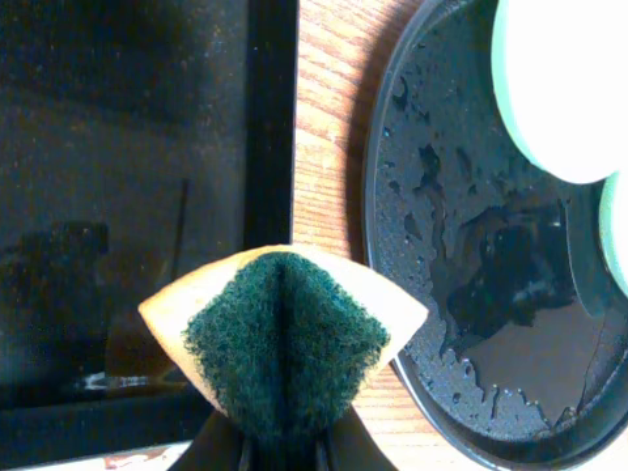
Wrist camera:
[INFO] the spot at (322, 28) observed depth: 23.9 centimeters
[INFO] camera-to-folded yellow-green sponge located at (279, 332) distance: 7.5 centimeters
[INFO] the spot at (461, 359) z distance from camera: 28.3 centimeters
